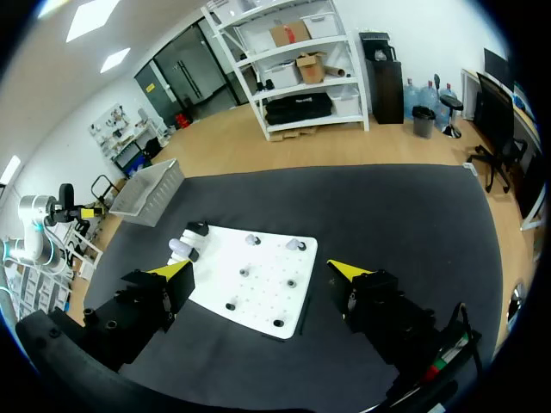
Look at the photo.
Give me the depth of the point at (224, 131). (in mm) about 2863 millimeters
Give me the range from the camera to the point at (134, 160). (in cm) about 322.5 centimeters
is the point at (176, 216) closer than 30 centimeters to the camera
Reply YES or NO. NO
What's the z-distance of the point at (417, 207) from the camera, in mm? about 234 millimeters
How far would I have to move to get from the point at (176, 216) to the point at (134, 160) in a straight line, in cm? about 392.4 centimeters
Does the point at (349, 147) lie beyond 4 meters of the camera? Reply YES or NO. NO
